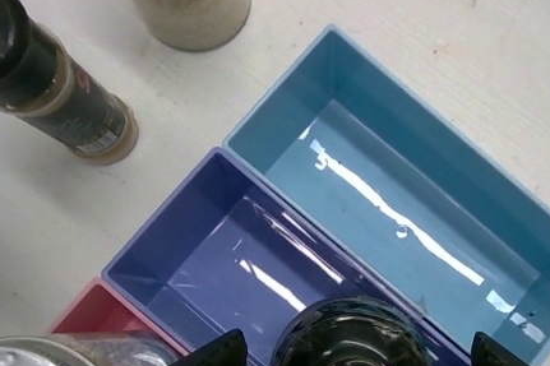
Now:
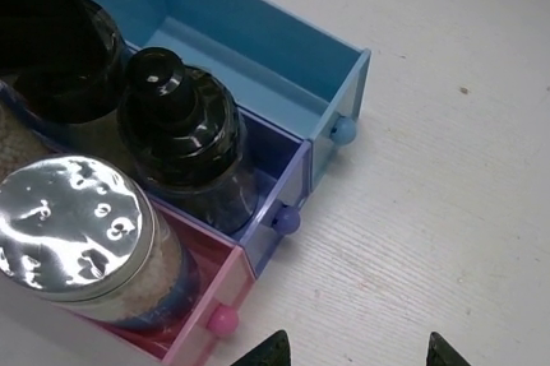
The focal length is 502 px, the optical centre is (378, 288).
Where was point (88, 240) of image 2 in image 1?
out of view
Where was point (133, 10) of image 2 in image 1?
[297, 110]
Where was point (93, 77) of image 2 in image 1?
moved
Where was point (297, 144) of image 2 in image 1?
out of view
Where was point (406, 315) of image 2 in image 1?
out of view
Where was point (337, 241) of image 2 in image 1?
out of view
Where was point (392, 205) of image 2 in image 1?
out of view
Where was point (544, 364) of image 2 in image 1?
out of view
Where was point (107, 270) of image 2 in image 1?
out of view
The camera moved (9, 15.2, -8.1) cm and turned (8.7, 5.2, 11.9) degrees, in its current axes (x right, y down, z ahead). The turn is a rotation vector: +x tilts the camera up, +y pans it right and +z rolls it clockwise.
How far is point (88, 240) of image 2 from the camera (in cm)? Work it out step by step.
In image 1: out of view, so can't triangulate
Estimated depth ≈ 18.6 cm
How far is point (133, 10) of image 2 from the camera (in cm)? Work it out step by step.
In image 1: (297, 110)
Lens distortion: small
Corrected for the turn = (297, 110) rotated by (-8.7, -5.2, -11.9) degrees = (227, 213)
Parallax in y = 213 - 10 = 203 px
Pixels from centre = 213 - 288 = -75 px
Depth = (focal length · move down - pixels from centre · move ahead) / parallax = (502 · 15.2 - (-75) · (-8.1)) / 203 = (7630.4 - 607.5) / 203 = 7022.9 / 203 = 34.6 cm
